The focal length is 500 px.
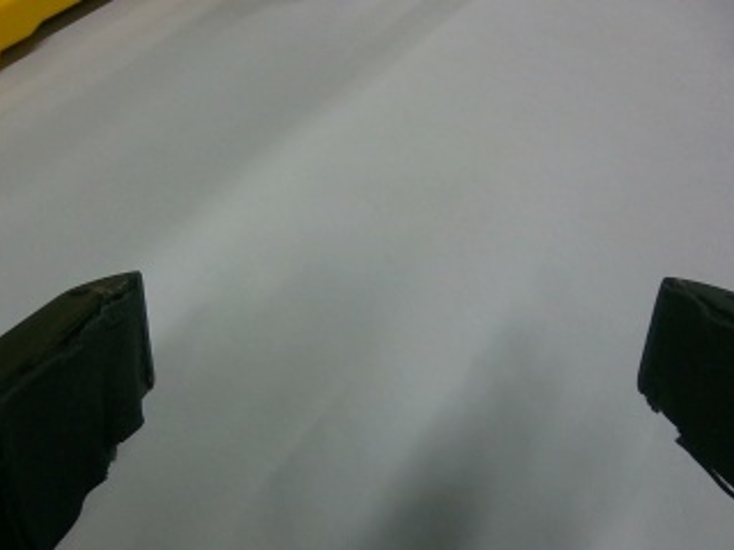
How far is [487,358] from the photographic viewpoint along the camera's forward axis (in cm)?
15.0

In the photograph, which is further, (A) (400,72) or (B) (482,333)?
(A) (400,72)

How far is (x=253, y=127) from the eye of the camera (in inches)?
7.77

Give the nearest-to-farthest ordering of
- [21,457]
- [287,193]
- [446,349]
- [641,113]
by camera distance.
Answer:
[21,457] → [446,349] → [287,193] → [641,113]

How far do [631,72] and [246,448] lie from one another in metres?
0.22

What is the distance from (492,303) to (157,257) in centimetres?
11.1

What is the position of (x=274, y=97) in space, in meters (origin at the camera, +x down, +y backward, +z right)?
(-0.074, -0.207, -0.039)

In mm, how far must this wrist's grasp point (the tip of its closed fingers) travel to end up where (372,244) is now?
59

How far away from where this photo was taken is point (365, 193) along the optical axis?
18.1 cm

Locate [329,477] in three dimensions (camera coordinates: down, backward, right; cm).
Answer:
(5.3, -13.0, -1.0)

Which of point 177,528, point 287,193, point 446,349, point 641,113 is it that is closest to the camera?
point 177,528

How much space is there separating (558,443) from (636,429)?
23mm

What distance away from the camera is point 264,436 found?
0.443 ft

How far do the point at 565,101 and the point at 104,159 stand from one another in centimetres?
18.8

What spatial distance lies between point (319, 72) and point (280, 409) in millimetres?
148

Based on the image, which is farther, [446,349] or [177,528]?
[446,349]

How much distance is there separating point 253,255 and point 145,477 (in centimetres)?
7.3

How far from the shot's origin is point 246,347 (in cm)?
14.8

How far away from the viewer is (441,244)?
0.17 meters

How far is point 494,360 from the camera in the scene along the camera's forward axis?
150 millimetres

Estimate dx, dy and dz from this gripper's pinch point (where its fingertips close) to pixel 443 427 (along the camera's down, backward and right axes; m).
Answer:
(0.035, -0.025, 0.016)

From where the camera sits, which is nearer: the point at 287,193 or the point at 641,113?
the point at 287,193

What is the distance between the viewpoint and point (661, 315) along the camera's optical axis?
0.275ft

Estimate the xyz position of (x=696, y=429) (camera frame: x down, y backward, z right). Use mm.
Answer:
(24, -79, 51)

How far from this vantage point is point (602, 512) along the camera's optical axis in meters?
0.13

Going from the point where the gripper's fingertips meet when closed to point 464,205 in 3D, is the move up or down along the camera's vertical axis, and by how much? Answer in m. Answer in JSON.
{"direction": "up", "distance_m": 0.033}

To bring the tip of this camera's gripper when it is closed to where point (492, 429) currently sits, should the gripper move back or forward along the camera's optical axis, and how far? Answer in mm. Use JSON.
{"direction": "forward", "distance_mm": 26}
